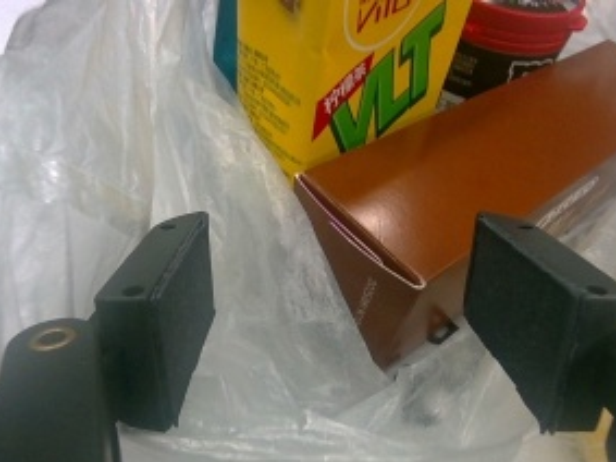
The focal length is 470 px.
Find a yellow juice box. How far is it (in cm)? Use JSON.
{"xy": [342, 59], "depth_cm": 13.2}
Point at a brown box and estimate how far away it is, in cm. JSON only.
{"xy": [503, 155], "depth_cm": 14.9}
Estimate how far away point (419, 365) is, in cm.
14.9
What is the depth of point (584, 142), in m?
0.158
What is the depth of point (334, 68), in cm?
13.2
